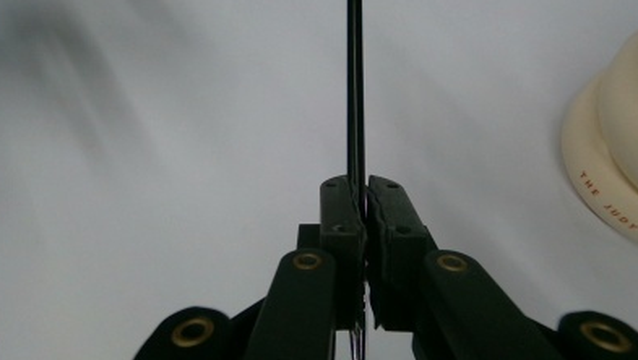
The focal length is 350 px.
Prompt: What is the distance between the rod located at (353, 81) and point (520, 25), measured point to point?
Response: 16.8 centimetres.

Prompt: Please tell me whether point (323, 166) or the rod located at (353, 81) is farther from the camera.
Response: Point (323, 166).

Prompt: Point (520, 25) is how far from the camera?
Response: 21.0 centimetres.

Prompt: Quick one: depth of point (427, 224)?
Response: 18.2 centimetres.

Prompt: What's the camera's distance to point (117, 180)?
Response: 22.7 centimetres.

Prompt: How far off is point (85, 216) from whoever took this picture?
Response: 22.3 centimetres.

